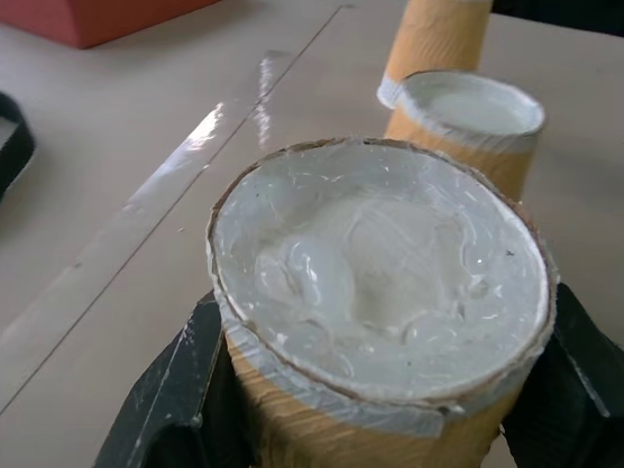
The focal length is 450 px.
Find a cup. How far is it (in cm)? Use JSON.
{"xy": [440, 36], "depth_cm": 27.8}
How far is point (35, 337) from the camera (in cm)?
16.5
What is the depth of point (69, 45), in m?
0.34
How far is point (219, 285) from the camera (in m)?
0.06
